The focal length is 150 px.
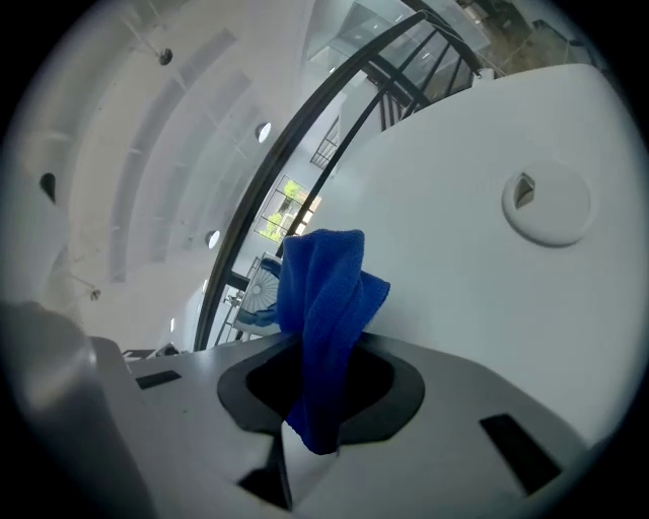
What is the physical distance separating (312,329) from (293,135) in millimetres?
700

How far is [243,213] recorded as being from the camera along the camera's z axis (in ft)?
1.857

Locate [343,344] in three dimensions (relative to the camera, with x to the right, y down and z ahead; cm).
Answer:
(1.1, 5.1, 8.4)

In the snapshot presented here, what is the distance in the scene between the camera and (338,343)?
8.4 cm

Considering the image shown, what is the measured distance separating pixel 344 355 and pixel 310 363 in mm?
22

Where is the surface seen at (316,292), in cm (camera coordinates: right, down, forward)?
(-0.5, 2.2, 9.6)

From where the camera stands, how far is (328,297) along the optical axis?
87mm

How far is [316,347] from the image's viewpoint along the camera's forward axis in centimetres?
8.4

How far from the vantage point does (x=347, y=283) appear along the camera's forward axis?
0.090 meters

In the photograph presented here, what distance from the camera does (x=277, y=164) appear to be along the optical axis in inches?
21.56

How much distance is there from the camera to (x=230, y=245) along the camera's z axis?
23.72 inches

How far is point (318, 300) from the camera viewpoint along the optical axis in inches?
3.48

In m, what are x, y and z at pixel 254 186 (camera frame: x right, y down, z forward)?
(-0.282, -0.287, 0.549)

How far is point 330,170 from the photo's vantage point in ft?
2.048
